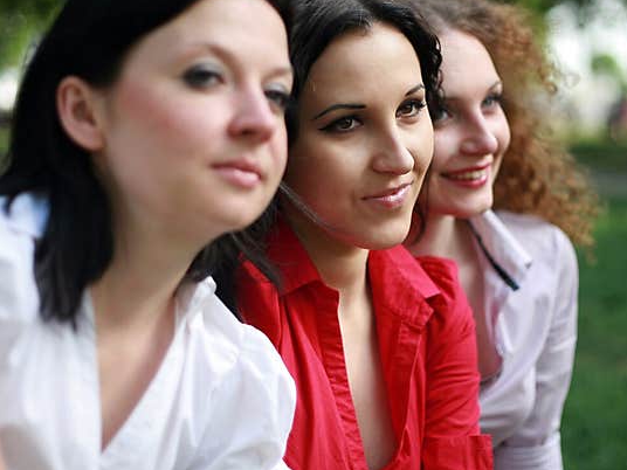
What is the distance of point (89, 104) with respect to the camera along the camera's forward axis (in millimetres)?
1659

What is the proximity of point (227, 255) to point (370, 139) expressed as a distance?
37 cm

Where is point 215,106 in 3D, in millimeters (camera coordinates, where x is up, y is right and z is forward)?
(174, -133, 1634)

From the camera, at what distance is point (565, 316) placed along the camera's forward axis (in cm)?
317

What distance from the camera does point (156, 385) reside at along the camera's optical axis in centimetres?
176

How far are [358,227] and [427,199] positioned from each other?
720mm

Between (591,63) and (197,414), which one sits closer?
(197,414)

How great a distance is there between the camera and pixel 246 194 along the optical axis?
5.50ft

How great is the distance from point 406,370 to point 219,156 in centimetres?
91

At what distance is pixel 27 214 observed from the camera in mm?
1659

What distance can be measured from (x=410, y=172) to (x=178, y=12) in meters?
0.73

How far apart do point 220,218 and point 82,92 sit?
257 mm

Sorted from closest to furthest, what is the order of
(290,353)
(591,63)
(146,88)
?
(146,88) < (290,353) < (591,63)

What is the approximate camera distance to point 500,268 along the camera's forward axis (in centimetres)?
306

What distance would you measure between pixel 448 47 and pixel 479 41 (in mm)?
134

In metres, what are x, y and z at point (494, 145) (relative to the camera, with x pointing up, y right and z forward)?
(0.21, 0.43, 2.84)

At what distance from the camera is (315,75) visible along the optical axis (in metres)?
2.22

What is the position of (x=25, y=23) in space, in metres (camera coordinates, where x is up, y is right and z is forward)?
(6.40, -8.75, 36.52)

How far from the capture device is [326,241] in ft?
7.79

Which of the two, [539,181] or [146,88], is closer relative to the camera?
[146,88]

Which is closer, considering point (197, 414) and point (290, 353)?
point (197, 414)

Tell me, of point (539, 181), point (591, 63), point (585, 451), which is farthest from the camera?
point (591, 63)

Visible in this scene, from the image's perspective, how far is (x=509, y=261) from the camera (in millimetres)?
3051
